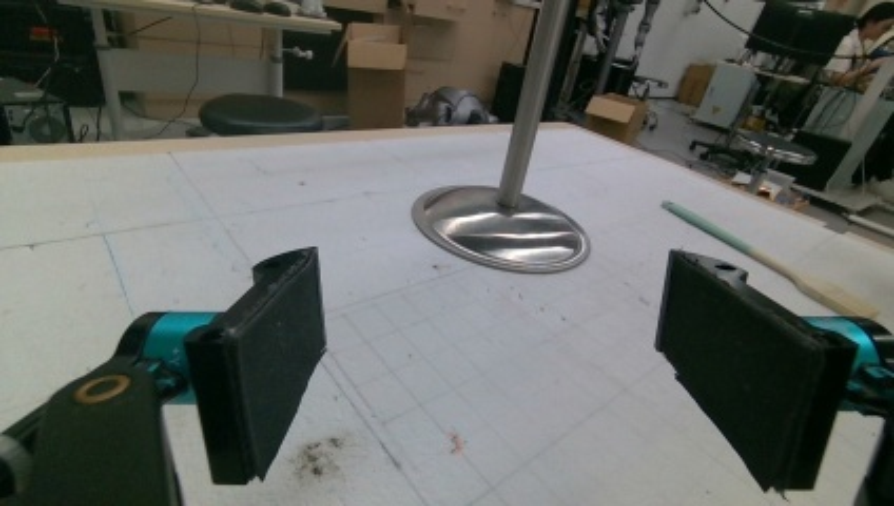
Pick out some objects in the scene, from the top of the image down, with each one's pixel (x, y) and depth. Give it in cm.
black computer monitor: [802, 34], 264.1 cm
black computer monitor: [51, 39], 162.9 cm
metal stand: [102, 45], 157.9 cm
cardboard box: [376, 55], 217.0 cm
white desk: [121, 70], 167.6 cm
cardboard box: [694, 83], 430.3 cm
black round stool: [224, 114], 114.0 cm
cardboard box: [616, 117], 288.6 cm
black round stool: [770, 148], 197.6 cm
metal stand: [504, 228], 35.5 cm
green wooden stick: [814, 287], 37.6 cm
white desk: [443, 378], 22.4 cm

